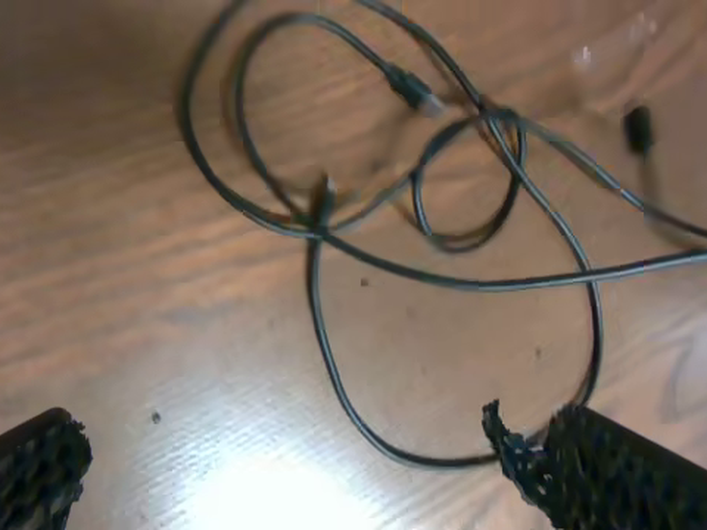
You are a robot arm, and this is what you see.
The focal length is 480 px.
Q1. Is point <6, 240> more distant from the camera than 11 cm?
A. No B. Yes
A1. B

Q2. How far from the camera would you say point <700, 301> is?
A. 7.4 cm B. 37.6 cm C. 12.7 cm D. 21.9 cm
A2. B

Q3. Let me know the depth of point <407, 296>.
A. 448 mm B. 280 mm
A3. B

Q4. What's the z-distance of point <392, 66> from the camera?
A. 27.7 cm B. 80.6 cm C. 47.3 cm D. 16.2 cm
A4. A

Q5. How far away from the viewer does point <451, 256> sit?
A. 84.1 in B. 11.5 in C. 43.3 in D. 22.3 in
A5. B

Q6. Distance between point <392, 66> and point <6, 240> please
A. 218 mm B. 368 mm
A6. A

